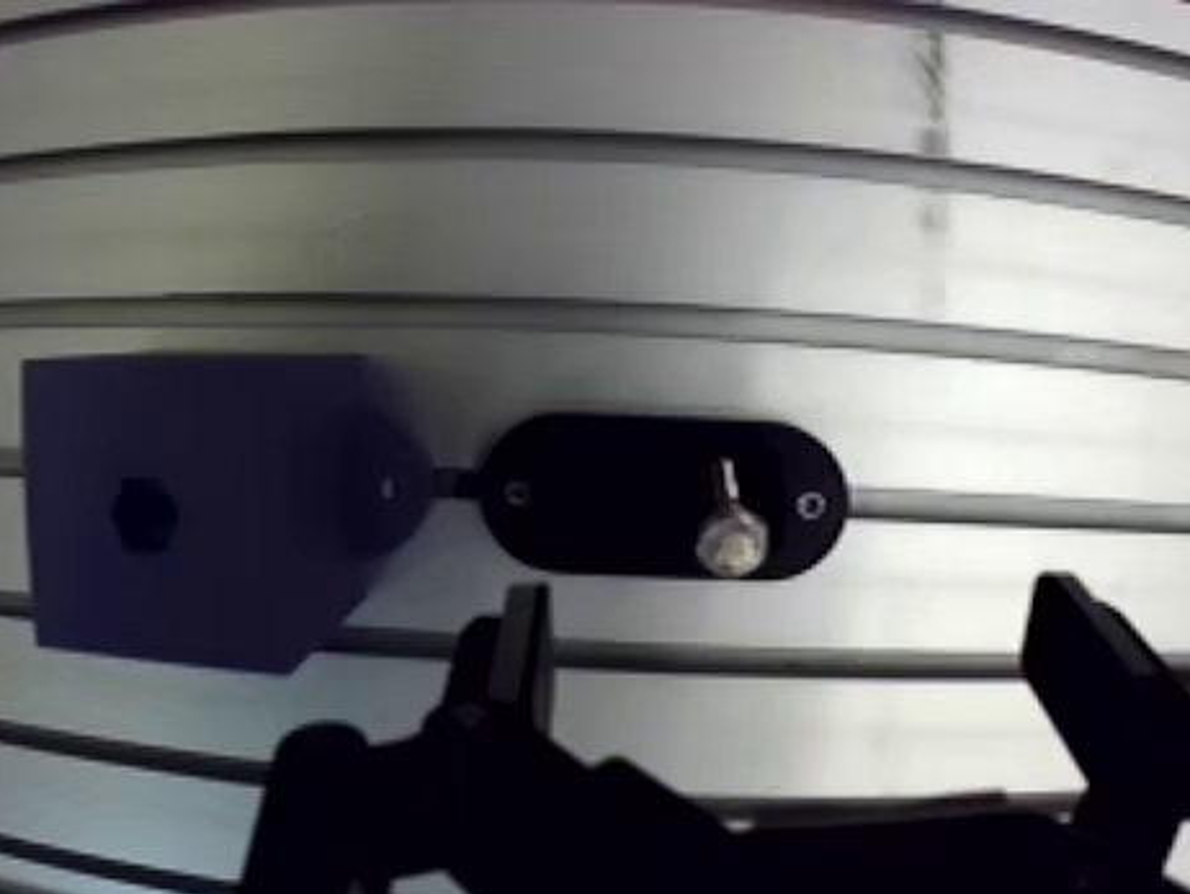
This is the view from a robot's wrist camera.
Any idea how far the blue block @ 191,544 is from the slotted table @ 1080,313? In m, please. 0.259m
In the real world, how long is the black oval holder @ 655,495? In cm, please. 10.9cm
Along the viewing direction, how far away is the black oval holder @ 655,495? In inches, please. 10.8in
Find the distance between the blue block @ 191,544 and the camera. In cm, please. 22.0cm
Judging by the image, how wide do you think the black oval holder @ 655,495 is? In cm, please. 4.5cm
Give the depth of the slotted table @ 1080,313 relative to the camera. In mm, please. 277mm
